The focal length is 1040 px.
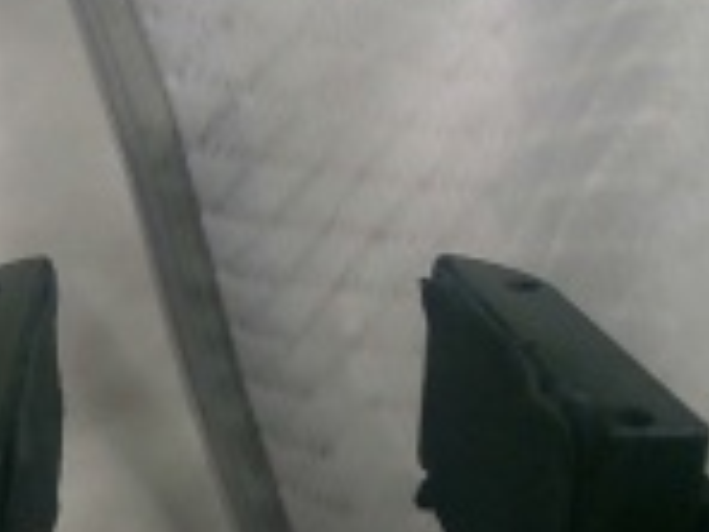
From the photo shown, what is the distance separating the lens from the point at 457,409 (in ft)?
0.32

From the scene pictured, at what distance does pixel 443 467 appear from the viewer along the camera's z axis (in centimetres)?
10.2

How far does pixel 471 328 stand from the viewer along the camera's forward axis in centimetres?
9.5

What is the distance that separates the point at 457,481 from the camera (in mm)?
98

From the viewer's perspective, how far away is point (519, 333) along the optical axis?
90 millimetres

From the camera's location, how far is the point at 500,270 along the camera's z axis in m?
0.10
